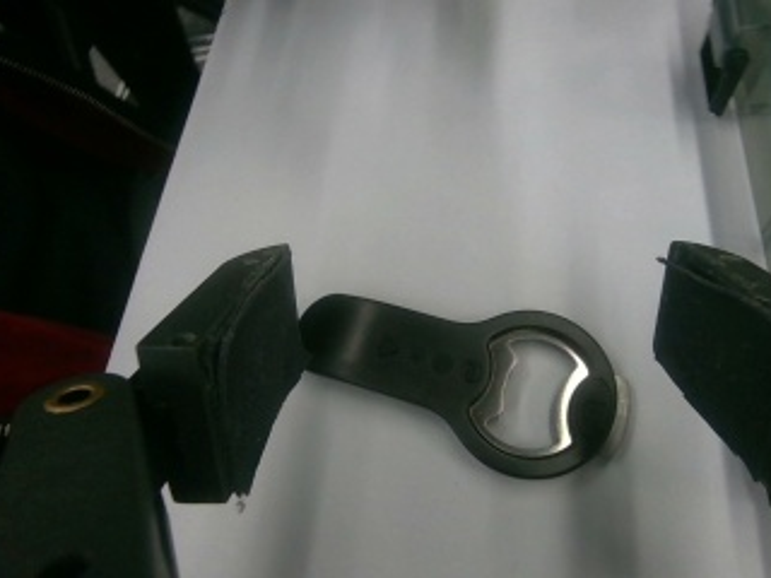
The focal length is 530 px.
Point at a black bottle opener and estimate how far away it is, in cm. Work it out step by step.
Position in the image: (420, 357)
Opposite edges: (347, 296), (608, 436)
Apparent size = sqrt((608 - 347)^2 + (436 - 296)^2) = 296 px
Physical size: about 8.3 cm
Distance from the camera = focal length * physical size / apparent size = 530 * 8.3 / 296 = 14.9 cm
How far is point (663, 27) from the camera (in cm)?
19.4
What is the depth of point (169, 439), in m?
0.070
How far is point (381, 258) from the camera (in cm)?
17.6
